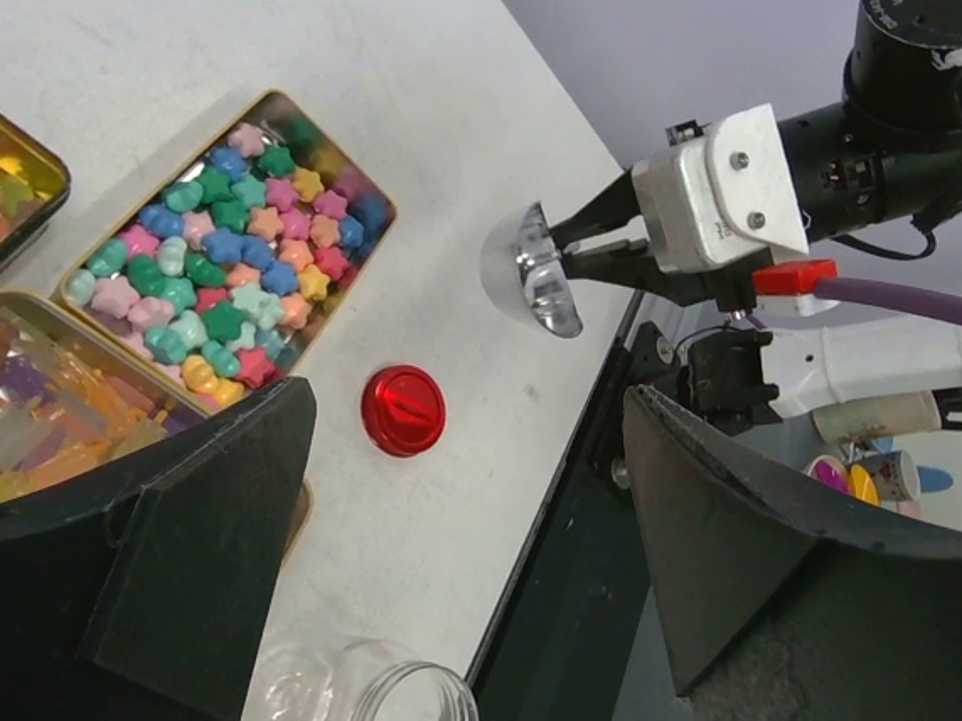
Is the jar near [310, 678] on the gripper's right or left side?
left
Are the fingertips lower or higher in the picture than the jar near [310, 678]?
higher
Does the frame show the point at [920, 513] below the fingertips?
yes
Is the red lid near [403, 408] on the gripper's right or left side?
left
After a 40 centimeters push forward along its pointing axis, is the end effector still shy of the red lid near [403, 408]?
no
